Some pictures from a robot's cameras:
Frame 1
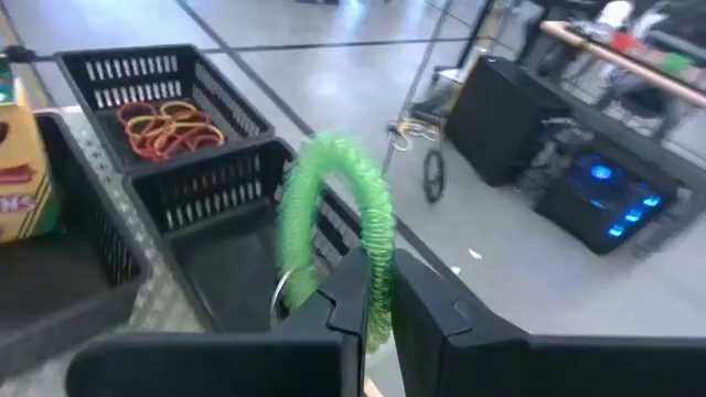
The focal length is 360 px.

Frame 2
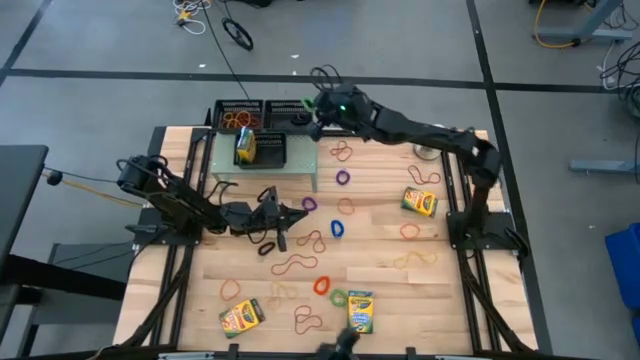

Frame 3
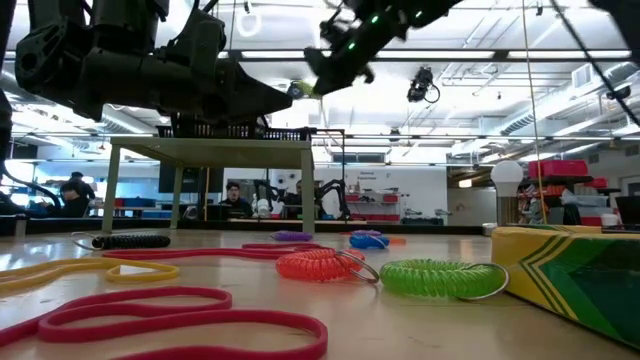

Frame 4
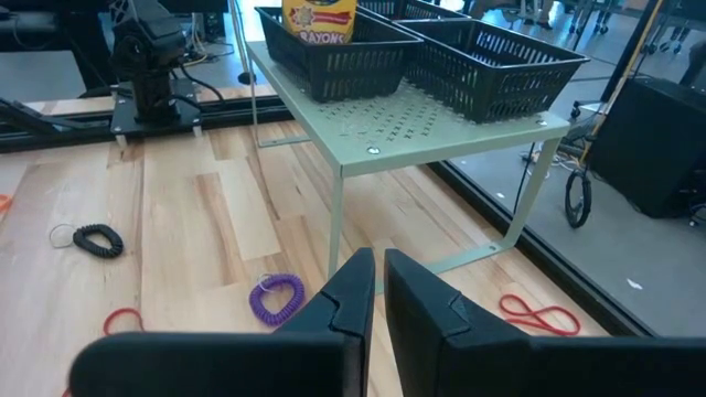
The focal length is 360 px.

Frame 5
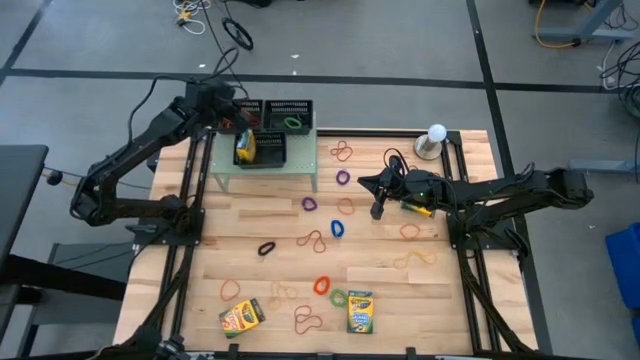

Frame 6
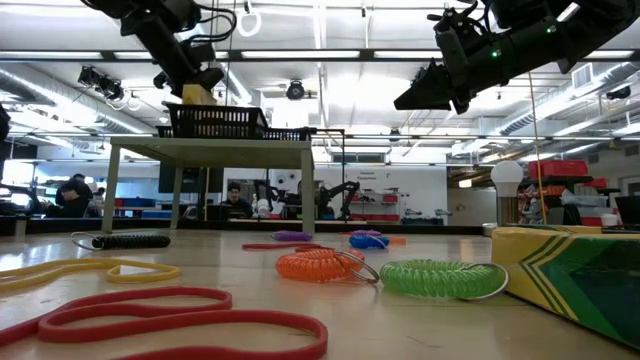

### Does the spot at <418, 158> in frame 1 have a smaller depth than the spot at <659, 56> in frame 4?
yes

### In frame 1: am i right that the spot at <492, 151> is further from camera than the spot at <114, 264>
yes

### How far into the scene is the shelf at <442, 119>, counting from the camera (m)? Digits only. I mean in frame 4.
0.31

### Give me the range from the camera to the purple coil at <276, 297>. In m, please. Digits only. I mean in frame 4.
0.33

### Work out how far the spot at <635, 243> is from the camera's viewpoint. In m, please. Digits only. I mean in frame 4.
1.74

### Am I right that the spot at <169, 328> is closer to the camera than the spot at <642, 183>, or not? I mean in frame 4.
yes

